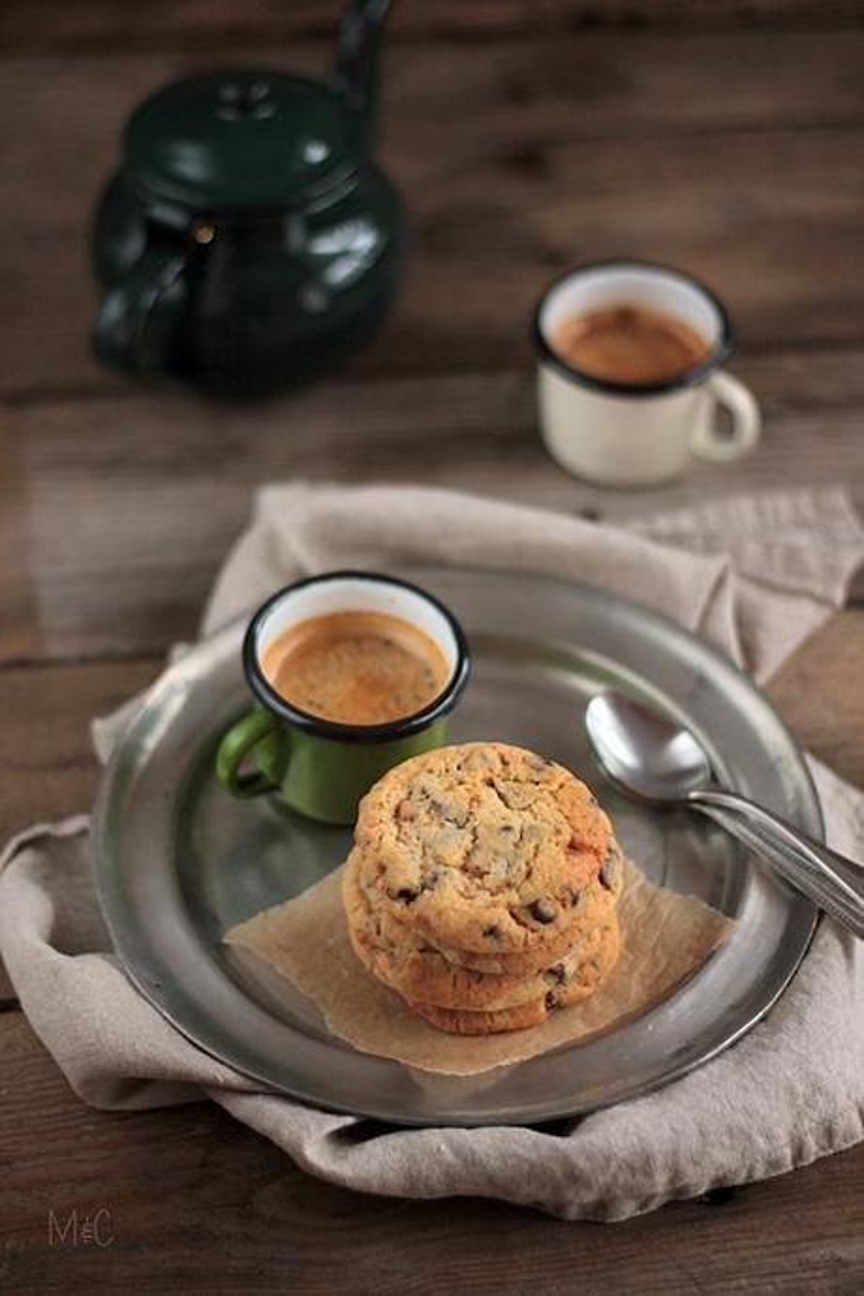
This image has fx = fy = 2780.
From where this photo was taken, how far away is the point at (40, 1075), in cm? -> It's roughly 79.9 cm from the lens.
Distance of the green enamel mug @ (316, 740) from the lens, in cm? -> The depth is 81.8 cm.
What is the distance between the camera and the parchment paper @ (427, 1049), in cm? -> The parchment paper @ (427, 1049) sits about 77.2 cm away.
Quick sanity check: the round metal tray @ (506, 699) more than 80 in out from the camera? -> nope
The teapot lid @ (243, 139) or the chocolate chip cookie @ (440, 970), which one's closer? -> The chocolate chip cookie, I think.
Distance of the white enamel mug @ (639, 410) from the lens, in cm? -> It's roughly 98.2 cm from the lens.
